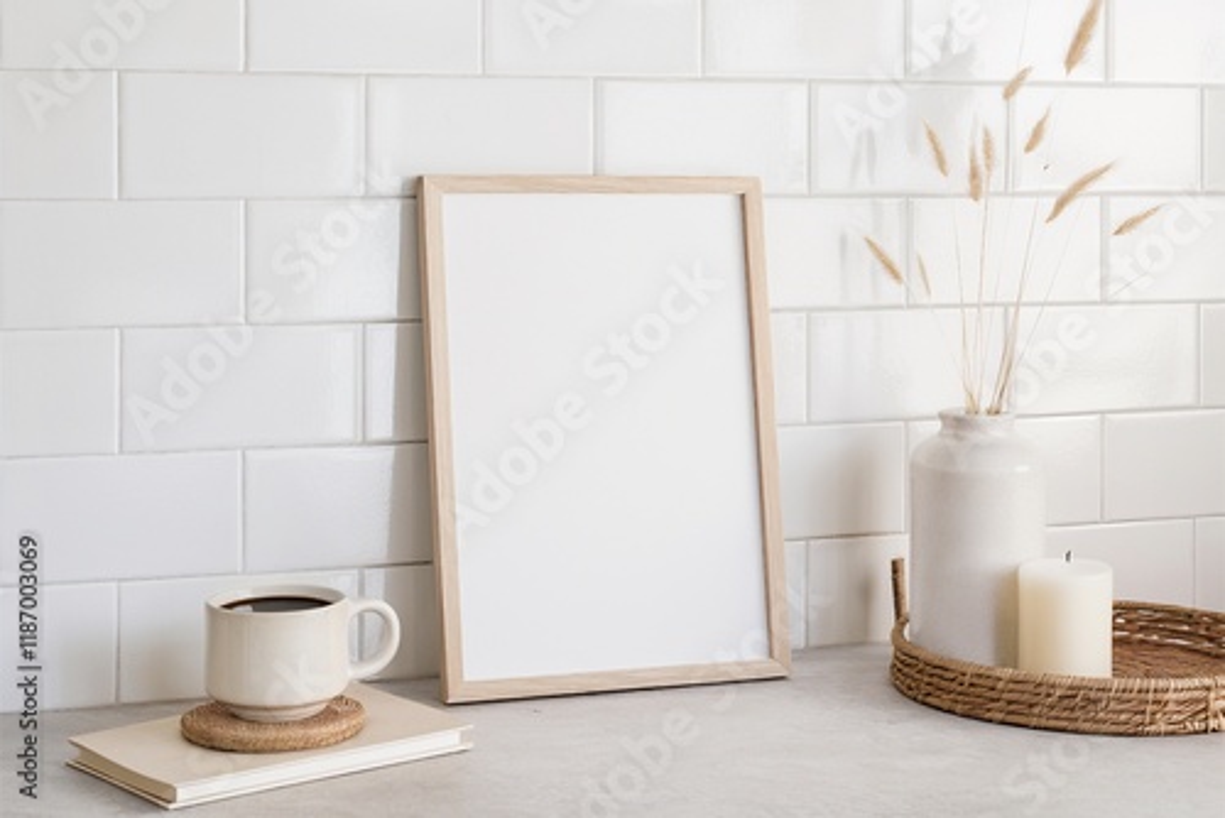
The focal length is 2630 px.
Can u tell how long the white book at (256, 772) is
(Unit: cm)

23.3 centimeters.

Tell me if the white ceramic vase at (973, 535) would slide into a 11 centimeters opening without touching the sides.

Yes.

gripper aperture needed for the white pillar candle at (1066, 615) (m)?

0.058 meters.

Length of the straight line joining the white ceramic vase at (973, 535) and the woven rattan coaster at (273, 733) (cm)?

46.7 centimeters.

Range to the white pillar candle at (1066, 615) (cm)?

164.3 centimeters.

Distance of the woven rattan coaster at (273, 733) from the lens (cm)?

152.7 centimeters.

